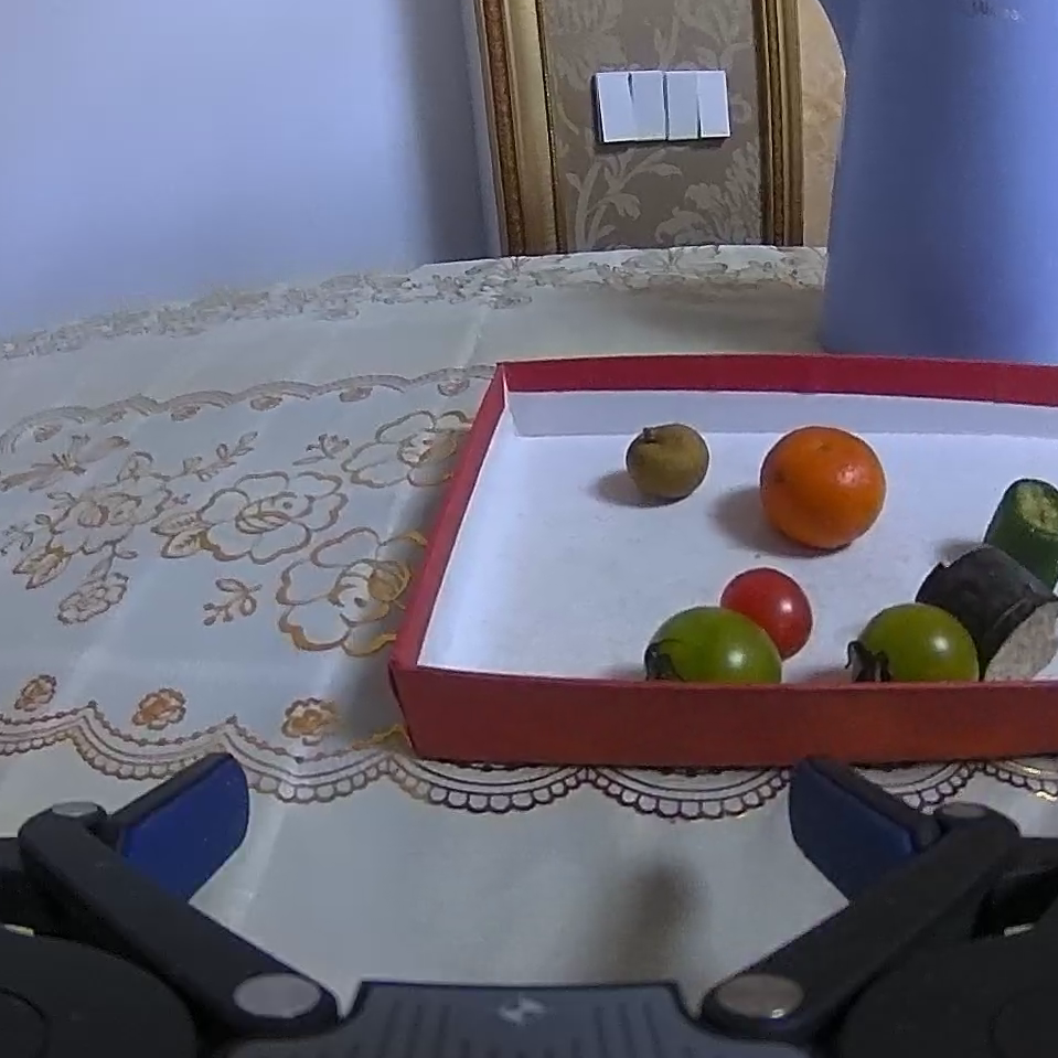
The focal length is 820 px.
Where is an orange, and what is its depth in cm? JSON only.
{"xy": [821, 488], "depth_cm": 25.3}
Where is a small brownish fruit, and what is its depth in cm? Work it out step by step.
Pixel: (666, 462)
Edge pixels: (627, 469), (710, 457)
Size in pixels = sqrt((710 - 627)^2 + (469 - 457)^2) = 84 px
Physical size: about 3.1 cm
Distance = focal length * physical size / size in pixels = 820 * 3.1 / 84 = 30.3 cm
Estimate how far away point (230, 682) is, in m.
0.243
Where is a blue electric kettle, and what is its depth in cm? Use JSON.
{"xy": [968, 157], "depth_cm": 31.1}
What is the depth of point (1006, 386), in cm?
31.2
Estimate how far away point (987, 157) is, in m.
0.307
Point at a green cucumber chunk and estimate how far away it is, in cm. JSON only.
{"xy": [1034, 529], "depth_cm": 22.5}
